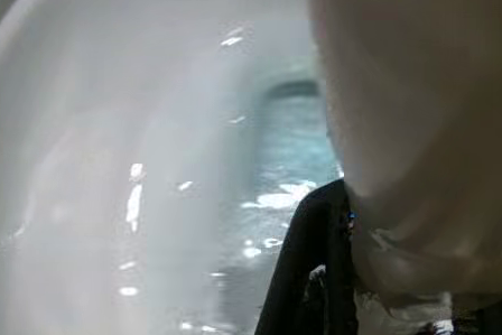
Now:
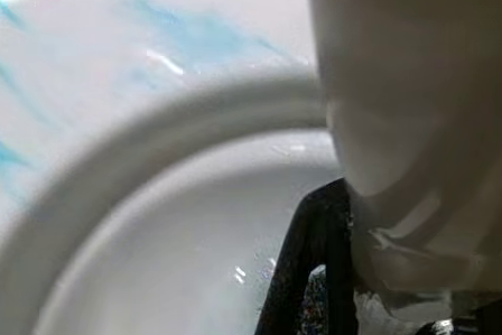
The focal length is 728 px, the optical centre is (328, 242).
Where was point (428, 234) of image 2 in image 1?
on the gripper
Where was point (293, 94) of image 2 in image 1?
out of view
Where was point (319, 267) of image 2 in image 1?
on the gripper
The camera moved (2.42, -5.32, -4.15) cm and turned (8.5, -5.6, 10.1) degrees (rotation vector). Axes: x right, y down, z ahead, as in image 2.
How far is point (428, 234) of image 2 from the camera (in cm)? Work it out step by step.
Same point in image 1: it moves with the camera, so can't triangulate
Estimated depth: about 8.7 cm
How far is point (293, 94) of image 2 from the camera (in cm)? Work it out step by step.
Same point in image 1: out of view, so can't triangulate
Estimated depth: about 30.2 cm
